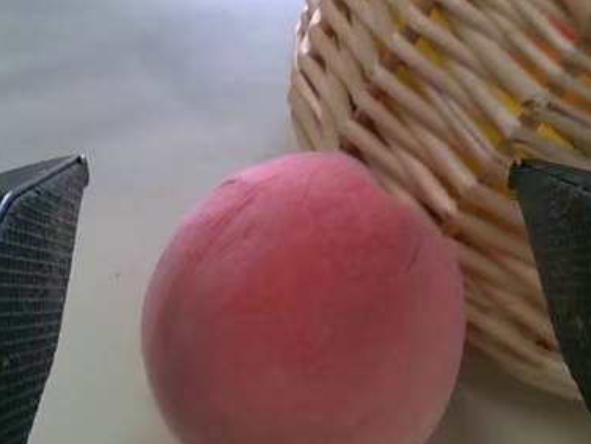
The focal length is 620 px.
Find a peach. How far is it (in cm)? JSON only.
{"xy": [304, 321], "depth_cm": 10.9}
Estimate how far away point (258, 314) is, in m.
0.109
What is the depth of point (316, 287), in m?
0.111
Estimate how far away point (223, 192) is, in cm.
12.7
